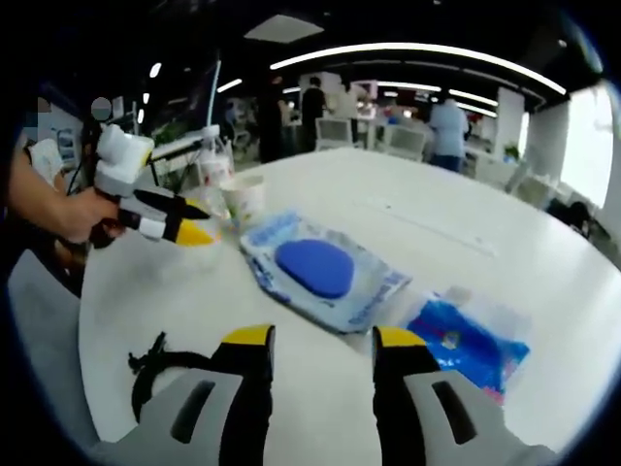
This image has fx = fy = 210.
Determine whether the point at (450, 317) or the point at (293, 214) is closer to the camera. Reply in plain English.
Should be the point at (450, 317).
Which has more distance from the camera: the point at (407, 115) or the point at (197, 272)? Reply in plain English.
The point at (407, 115) is farther.
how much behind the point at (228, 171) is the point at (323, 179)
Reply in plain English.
Something like 0.202 m.
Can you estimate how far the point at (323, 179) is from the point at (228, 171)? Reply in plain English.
Estimated: 0.276 m.
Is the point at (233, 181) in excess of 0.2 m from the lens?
yes
